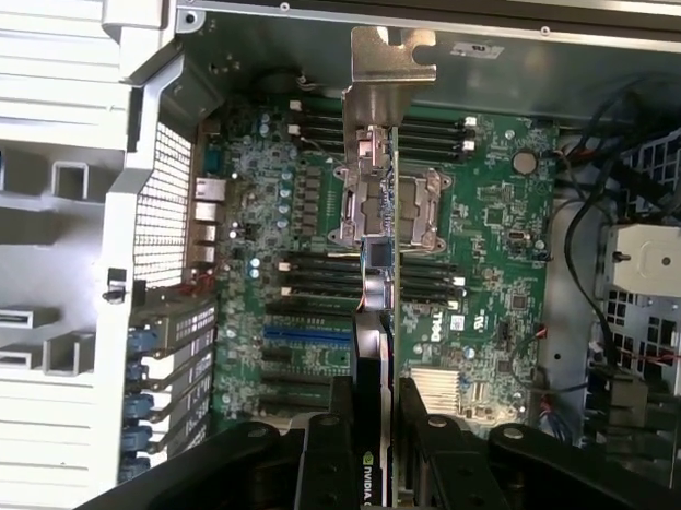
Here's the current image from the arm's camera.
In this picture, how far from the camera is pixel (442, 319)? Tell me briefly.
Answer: Approximately 378 millimetres.
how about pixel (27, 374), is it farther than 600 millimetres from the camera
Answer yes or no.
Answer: no
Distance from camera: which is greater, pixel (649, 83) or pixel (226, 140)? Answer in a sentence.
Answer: Pixel (226, 140) is further away.
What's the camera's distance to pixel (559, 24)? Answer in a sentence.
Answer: The camera is 228 millimetres from pixel (559, 24).
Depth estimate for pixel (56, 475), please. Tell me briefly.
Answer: 402 millimetres from the camera.
